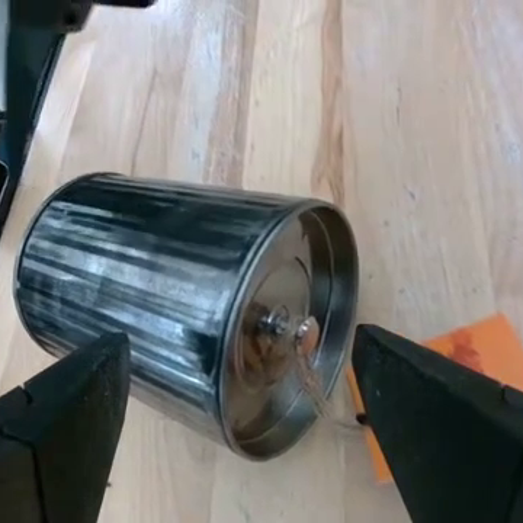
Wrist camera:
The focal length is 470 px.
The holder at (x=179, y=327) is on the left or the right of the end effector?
Left.
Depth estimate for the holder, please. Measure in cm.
11.5 centimetres.
